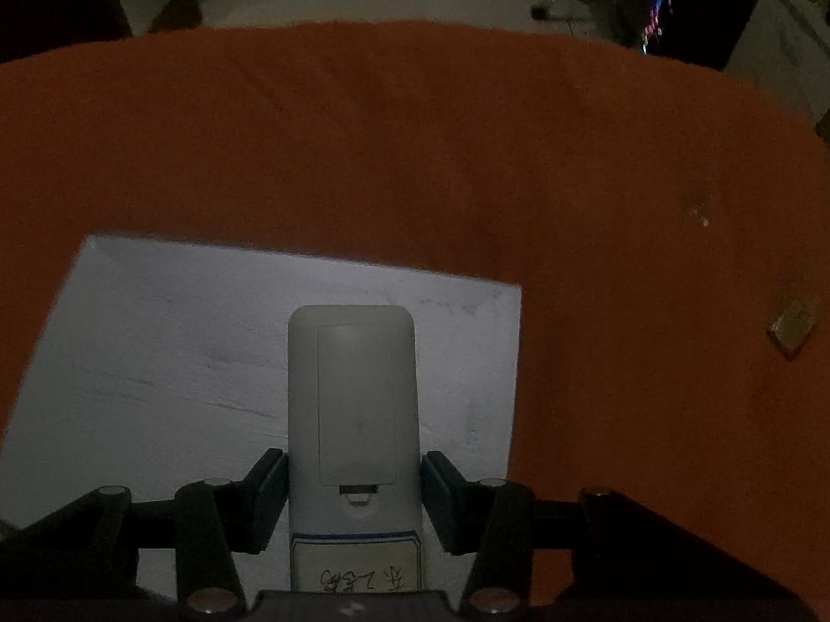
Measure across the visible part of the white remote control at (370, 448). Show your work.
Real size ≈ 3.6 cm
Edge pixels: (288, 449), (420, 448)
Size in the image = sqrt((420 - 288)^2 + (449 - 448)^2) = 132 px
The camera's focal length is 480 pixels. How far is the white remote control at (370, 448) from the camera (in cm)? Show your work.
Depth = focal length * real size / size in the image = 480 * 3.6 / 132 = 13.1 cm
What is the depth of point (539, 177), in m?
0.404
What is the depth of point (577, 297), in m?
0.353
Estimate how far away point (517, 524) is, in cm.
7.9
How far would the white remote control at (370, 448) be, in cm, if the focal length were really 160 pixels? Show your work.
Depth = focal length * real size / size in the image = 160 * 3.6 / 132 = 4.4 cm
